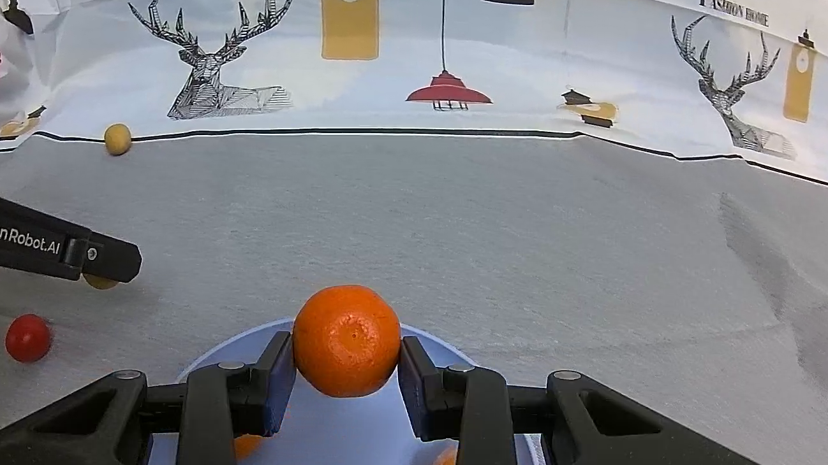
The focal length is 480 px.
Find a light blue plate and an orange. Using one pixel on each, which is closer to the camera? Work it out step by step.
Light blue plate: pixel (325, 437), depth ≈ 23.2 cm
Orange: pixel (346, 334), depth ≈ 13.3 cm
Depths: 13.3 < 23.2
Closer: orange
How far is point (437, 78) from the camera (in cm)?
45.5
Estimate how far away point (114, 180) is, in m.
0.376
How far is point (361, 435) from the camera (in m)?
0.233
